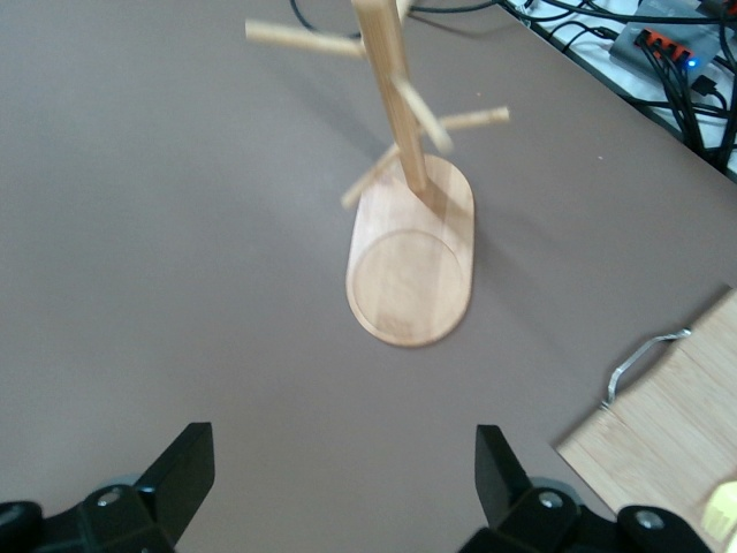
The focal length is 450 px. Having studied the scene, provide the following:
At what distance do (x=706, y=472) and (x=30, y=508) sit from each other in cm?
50.9

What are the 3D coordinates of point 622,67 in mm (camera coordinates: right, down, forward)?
(285, -244, 504)

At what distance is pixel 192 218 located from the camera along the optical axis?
56.8cm

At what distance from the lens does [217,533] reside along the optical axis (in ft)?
1.636

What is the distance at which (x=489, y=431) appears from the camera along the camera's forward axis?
141mm

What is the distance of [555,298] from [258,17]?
52.9cm

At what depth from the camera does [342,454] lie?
0.488 meters

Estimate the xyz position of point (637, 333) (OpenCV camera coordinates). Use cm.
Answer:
(27.1, 5.3, 45.3)

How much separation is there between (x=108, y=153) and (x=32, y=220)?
0.465ft

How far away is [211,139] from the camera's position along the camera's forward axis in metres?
0.582

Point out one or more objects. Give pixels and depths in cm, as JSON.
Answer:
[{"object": "peg rack", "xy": [411, 265], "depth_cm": 49.9}]

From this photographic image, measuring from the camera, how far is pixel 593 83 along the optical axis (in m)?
0.500

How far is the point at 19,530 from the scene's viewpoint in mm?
95

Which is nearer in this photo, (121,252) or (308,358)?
(308,358)

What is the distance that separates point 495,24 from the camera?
0.536 m

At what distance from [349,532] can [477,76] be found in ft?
1.763

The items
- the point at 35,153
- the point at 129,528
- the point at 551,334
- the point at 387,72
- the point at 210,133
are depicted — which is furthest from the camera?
the point at 35,153

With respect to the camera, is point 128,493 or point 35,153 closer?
point 128,493
